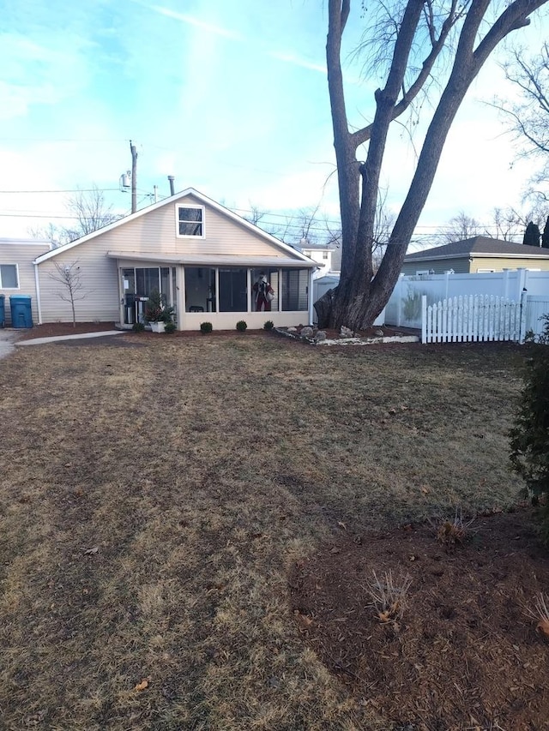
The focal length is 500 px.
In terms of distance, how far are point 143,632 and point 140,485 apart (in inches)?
73.5

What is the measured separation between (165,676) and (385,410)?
5044mm

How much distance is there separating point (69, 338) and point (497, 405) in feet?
38.7

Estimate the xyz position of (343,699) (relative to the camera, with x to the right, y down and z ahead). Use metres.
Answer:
(0.27, 1.33, 2.00)

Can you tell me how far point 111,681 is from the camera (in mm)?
2154

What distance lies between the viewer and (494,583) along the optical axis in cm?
246

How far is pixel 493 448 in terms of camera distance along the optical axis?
5.21 m

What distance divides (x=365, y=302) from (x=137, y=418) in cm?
977

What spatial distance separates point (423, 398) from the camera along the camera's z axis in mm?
7406

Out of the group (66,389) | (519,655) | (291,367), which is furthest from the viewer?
(291,367)

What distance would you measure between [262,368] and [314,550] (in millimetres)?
6699

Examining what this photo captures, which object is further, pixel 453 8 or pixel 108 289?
pixel 108 289

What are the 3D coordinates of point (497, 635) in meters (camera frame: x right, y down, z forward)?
(0.95, 1.15, 2.15)

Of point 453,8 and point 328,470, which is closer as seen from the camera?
point 328,470

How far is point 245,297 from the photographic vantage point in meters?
18.5

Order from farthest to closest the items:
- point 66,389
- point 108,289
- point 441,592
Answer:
1. point 108,289
2. point 66,389
3. point 441,592

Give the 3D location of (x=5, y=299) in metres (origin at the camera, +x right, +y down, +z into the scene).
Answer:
(-9.68, -2.38, 18.16)

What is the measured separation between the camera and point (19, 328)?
684 inches

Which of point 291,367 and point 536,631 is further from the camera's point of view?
point 291,367

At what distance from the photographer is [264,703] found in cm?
202

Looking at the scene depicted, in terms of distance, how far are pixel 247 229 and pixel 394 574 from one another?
1739 centimetres

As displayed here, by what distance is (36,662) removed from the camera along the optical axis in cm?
228

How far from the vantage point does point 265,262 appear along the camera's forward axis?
16719 mm
